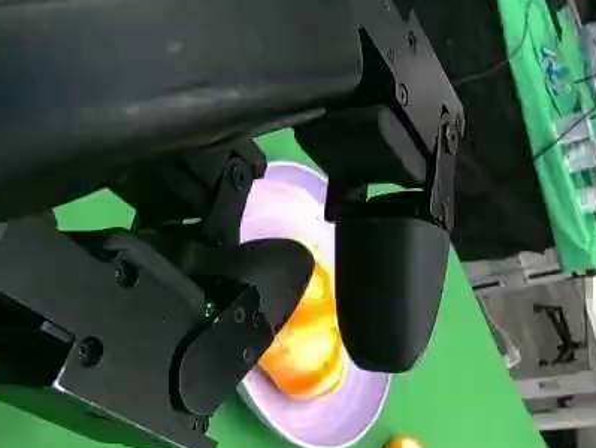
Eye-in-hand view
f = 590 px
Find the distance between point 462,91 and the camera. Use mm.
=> About 1007 millimeters.
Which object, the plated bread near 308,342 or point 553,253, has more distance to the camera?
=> Point 553,253.
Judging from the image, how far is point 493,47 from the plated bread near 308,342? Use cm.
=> About 77.6 centimeters.
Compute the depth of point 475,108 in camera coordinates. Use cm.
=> About 101.2 centimeters.
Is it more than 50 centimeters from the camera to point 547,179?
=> Yes.
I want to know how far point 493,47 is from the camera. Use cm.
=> About 96.0 centimeters.
